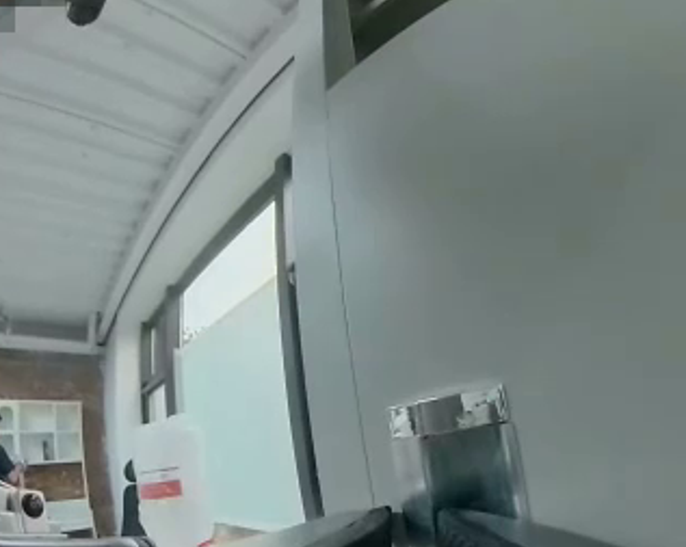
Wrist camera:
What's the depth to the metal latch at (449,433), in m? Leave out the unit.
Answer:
0.088
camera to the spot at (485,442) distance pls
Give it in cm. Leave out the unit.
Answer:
8.2
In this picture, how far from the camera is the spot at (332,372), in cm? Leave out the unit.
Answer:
12.7
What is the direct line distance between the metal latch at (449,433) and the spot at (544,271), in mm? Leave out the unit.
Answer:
59
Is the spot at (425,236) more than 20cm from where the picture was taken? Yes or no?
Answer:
no
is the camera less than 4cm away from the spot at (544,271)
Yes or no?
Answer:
no
